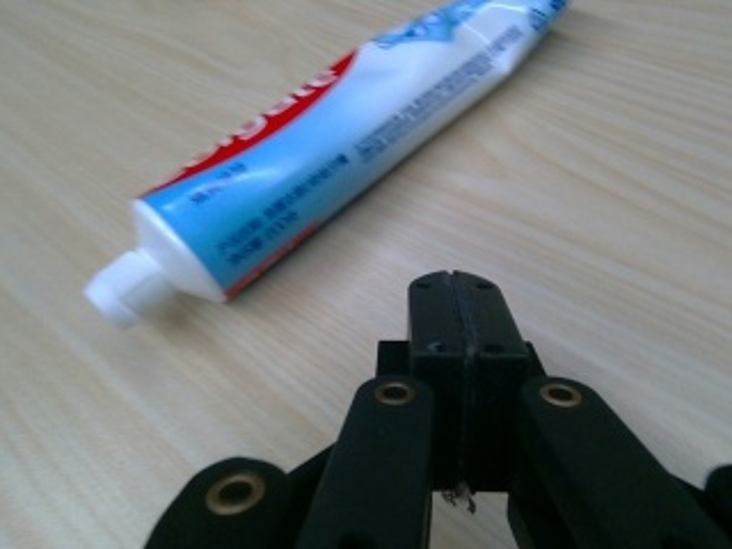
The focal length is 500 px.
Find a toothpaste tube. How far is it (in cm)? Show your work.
Location: (337, 149)
Edge pixels: (290, 96), (359, 196)
Size in the image = sqrt((359 - 290)^2 + (196 - 96)^2) = 121 px
True size ≈ 3.8 cm
Depth = focal length * true size / size in the image = 500 * 3.8 / 121 = 15.7 cm
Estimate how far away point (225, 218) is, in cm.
13.4
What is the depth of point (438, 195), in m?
0.172
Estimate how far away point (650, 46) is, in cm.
20.2
